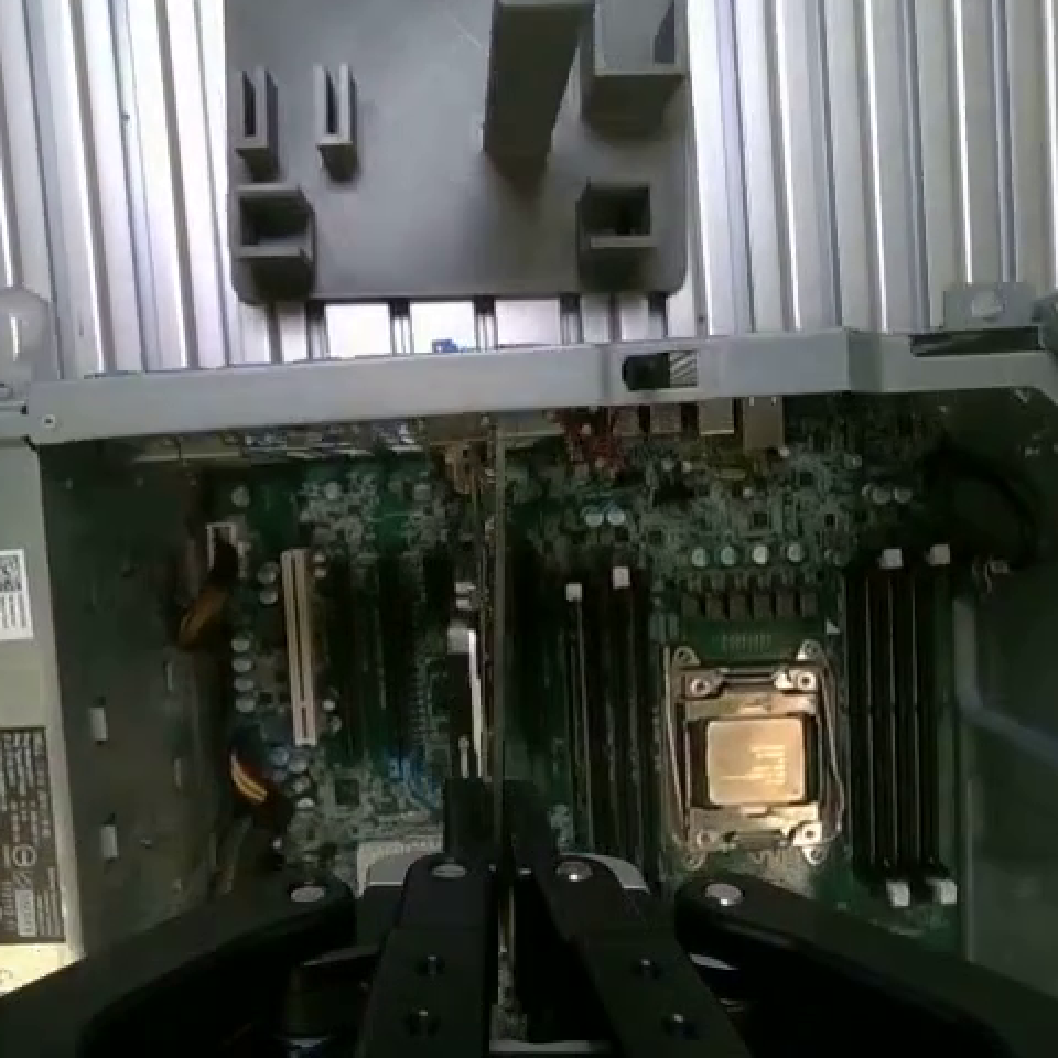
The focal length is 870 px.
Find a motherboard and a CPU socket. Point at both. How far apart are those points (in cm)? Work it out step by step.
Motherboard: pixel (728, 682), depth ≈ 38.1 cm
CPU socket: pixel (748, 728), depth ≈ 38.1 cm
Difference across the image ≈ 2.2 cm
Depth difference = 38.1 - 38.1 = 0.0 cm
Total distance = √(difference across the image² + depth difference²) = √(2.2² + 0.0²) = 2.2 cm
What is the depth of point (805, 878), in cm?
38.9
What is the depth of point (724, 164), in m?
0.393
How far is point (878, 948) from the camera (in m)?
0.088
